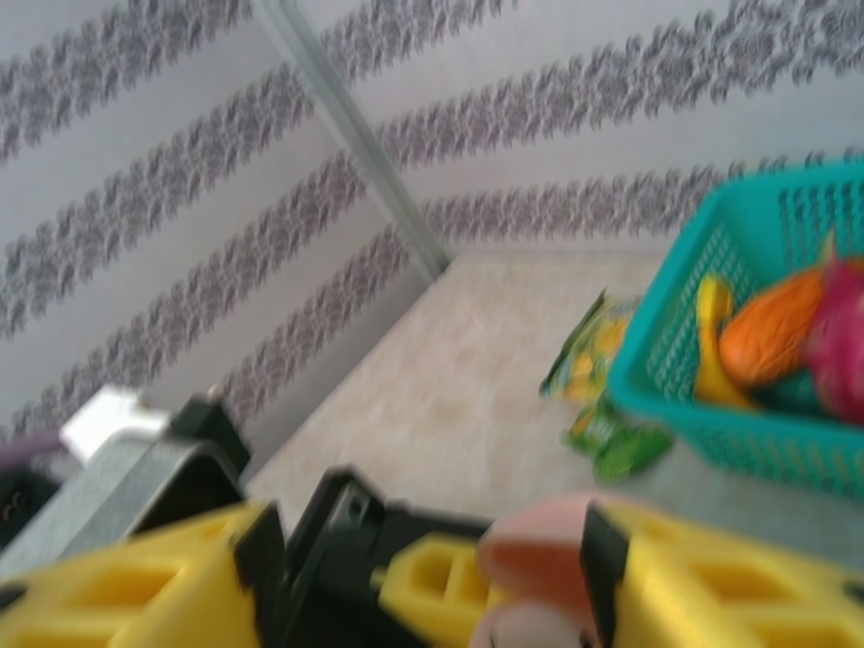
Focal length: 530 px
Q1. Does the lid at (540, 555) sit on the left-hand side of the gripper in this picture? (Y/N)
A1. N

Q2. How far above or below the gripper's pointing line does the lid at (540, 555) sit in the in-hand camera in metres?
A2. down by 0.012 metres

